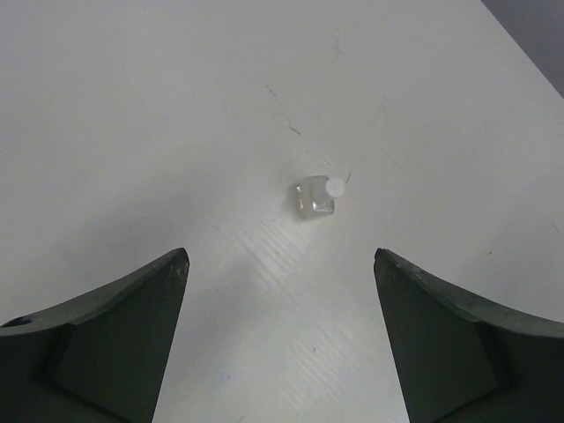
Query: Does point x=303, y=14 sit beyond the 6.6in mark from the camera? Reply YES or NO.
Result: YES
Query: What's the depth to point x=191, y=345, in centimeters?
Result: roughly 28cm
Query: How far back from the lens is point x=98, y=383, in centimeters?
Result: roughly 8cm
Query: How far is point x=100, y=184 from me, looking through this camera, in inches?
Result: roughly 11in
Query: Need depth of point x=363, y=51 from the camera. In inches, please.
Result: roughly 14in
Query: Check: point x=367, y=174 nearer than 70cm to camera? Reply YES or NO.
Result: YES
